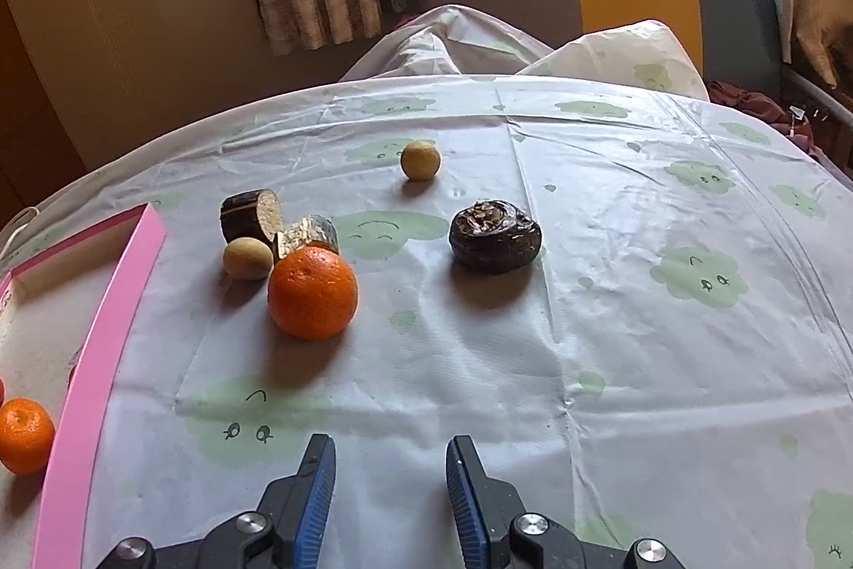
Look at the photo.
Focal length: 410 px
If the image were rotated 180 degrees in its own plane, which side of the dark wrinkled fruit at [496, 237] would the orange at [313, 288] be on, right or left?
right

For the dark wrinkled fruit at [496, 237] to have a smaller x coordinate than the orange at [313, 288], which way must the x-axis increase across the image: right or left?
left

